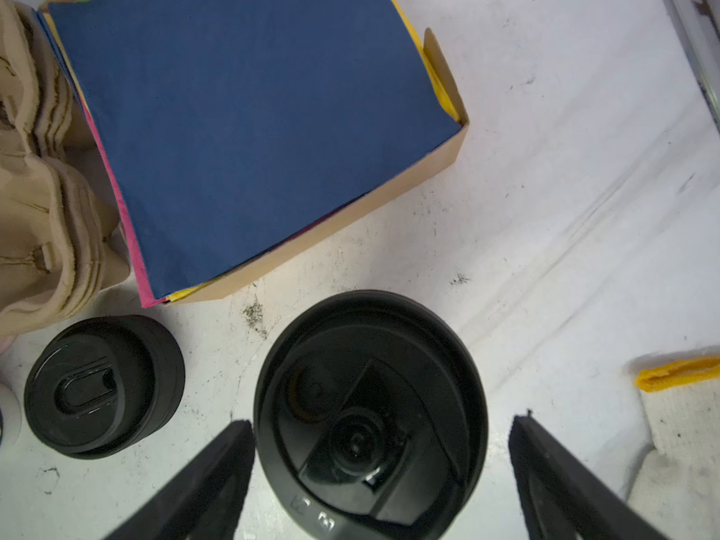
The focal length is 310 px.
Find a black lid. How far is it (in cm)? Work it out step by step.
Location: (103, 389)
Opposite edges: (73, 324), (132, 443)
Span in pixels = sqrt((132 - 73)^2 + (443 - 324)^2) = 133 px
Actual span: about 8.8 cm
Depth = focal length * actual span / span in pixels = 310 * 8.8 / 133 = 20.5 cm
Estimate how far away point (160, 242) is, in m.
0.185
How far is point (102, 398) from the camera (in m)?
0.201
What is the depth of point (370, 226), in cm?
22.9
